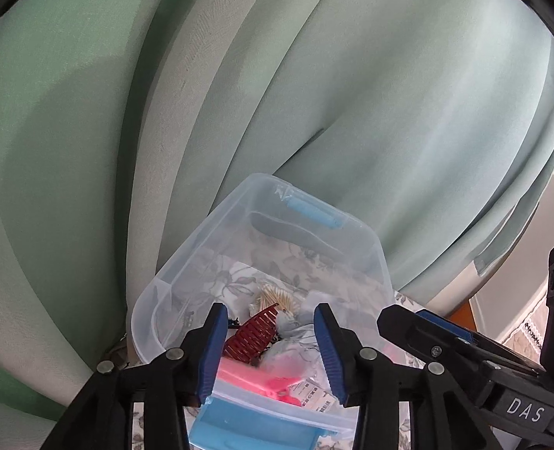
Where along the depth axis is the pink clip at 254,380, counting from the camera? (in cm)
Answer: 18.2 cm
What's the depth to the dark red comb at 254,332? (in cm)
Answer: 24.1 cm
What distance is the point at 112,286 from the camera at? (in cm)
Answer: 32.0 cm
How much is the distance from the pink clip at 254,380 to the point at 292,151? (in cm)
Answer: 32.8 cm
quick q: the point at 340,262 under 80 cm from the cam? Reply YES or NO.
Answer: YES
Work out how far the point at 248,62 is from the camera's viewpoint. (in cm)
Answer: 21.2 cm
